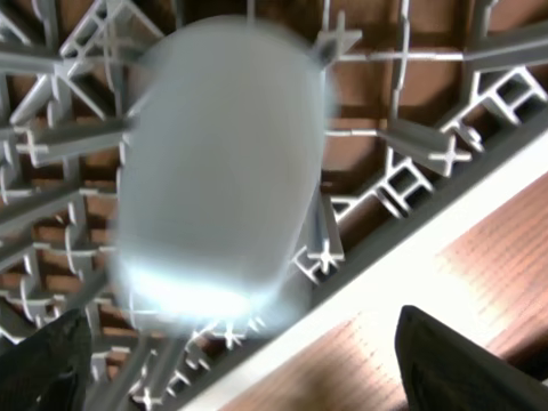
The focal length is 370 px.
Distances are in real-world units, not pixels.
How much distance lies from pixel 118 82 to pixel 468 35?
7.12 inches

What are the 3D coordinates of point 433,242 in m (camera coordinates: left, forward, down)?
(-0.084, 0.203, 0.020)

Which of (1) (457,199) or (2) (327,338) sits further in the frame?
(2) (327,338)

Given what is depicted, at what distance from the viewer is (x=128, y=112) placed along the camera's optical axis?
7.91 inches

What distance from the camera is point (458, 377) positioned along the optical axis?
7.3cm

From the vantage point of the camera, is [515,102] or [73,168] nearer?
[515,102]

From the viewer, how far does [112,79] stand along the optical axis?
7.69 inches

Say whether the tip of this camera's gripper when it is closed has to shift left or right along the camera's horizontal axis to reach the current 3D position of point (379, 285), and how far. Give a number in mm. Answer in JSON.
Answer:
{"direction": "right", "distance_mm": 66}

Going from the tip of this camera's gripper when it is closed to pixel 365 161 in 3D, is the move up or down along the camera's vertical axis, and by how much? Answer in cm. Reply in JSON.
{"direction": "up", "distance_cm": 5.9}

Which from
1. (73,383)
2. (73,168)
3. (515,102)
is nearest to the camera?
(73,383)

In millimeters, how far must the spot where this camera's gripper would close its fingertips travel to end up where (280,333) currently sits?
137

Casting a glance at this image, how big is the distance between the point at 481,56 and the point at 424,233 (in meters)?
0.09

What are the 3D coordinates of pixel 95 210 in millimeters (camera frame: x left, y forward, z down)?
(116, 231, 3)

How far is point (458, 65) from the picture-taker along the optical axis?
0.19m

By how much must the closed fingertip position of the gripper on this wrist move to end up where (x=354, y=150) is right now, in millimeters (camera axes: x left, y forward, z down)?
(-51, 112, -65)

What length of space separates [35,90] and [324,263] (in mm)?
193

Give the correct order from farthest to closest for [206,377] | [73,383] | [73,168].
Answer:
[206,377], [73,168], [73,383]

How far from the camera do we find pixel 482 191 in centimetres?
19.1

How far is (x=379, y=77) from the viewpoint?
0.20 metres

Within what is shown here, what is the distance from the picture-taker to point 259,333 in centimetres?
23.2

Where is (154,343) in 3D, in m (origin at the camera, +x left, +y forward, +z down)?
(0.082, 0.249, 0.095)

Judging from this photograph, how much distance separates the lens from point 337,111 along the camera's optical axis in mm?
201

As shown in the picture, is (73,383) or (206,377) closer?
(73,383)

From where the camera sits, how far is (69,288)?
248mm

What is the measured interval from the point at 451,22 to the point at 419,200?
0.294ft

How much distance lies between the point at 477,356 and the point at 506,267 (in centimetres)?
19.3

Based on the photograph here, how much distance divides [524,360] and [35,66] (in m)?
0.34
